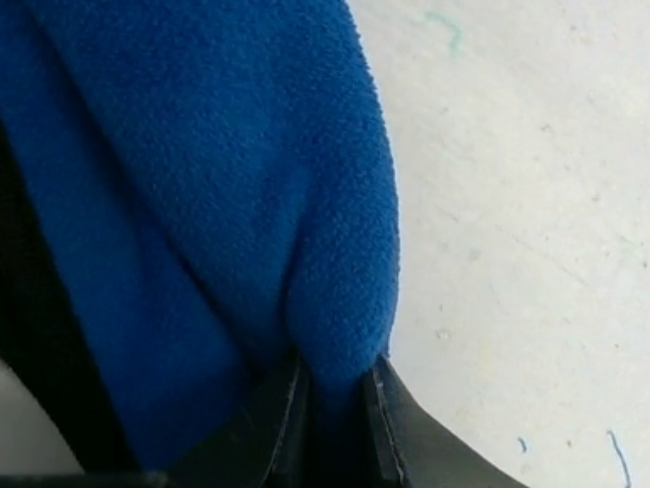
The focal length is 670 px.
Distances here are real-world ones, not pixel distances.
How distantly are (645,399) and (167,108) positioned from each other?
188 mm

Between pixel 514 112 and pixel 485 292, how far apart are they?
55mm

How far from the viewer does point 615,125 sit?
219 mm

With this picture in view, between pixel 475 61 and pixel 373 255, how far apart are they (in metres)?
0.089

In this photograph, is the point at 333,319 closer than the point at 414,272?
Yes

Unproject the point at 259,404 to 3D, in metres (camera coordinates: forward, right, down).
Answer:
(0.108, -0.011, 0.026)

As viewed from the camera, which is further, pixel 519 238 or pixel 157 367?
pixel 519 238

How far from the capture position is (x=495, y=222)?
0.198 metres

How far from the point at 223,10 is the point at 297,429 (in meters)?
0.082

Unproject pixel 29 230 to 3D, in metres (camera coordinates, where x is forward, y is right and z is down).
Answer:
(0.137, -0.060, -0.003)

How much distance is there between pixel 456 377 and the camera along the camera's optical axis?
19.1 cm

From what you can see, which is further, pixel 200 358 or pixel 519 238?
pixel 519 238

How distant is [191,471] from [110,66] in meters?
0.083

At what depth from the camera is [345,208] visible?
13.5 centimetres

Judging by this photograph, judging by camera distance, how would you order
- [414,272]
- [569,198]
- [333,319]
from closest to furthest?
[333,319]
[414,272]
[569,198]

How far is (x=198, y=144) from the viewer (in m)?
0.131

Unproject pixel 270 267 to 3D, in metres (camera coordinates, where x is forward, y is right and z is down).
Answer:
(0.134, -0.011, 0.005)

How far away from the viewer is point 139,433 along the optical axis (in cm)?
14.0

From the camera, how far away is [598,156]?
21.6 cm

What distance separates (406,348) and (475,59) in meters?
0.086

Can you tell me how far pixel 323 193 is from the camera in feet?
0.446

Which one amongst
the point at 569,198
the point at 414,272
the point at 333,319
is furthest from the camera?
the point at 569,198

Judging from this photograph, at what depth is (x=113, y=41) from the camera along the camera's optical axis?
5.12 inches
